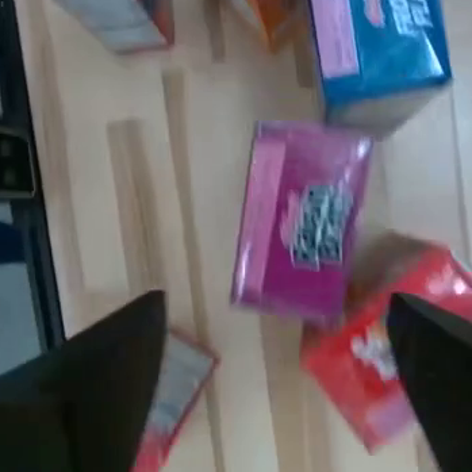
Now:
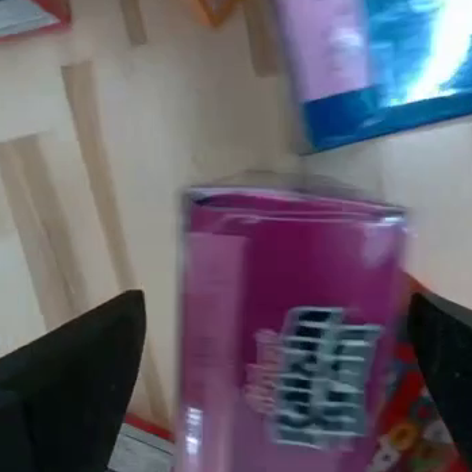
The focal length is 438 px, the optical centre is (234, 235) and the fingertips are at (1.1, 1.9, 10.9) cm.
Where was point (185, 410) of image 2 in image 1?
[243, 245]
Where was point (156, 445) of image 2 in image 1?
[197, 353]
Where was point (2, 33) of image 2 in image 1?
[126, 46]
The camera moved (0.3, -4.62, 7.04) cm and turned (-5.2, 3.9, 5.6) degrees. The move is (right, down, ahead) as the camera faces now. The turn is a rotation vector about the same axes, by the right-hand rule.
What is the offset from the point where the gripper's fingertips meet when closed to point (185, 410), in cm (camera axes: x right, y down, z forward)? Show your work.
Same point in image 1: (243, 245)
Lens distortion: small
Without the rotation = (243, 245) rotated by (5.2, -3.9, -5.6) degrees = (212, 206)
Parallax in y = 206 - 410 = -204 px
Pixels from centre = 206 - 235 = -29 px
Depth = (focal length × move down - pixels from centre × move ahead) / parallax = (438 × (-4.62) - (-29) × 7.04) / (-204) = (-2023.56 - (-204.16)) / (-204) = -1819.4 / (-204) = 8.9 cm
Right of the camera = (x - centre x) × depth / focal length = (185 - 234) × 8.9 / 438 = -1.0 cm
Down from the camera = (y - centre y) × depth / focal length = (410 - 235) × 8.9 / 438 = 3.6 cm
From the fingertips = (right, down, depth) - fingertips = (-1.0, 3.6, 8.9) - (1.1, 1.9, 10.9) = (-2.1, 1.7, -2.0) cm
Between the fingers? maybe
